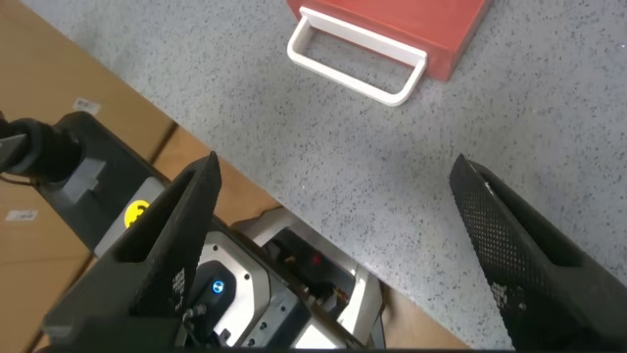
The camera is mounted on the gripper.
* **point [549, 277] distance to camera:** 7.2 centimeters
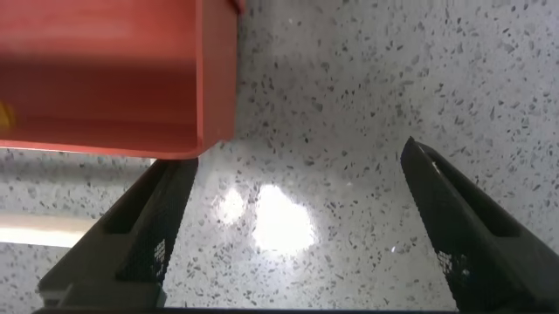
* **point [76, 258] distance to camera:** 6.6 centimeters
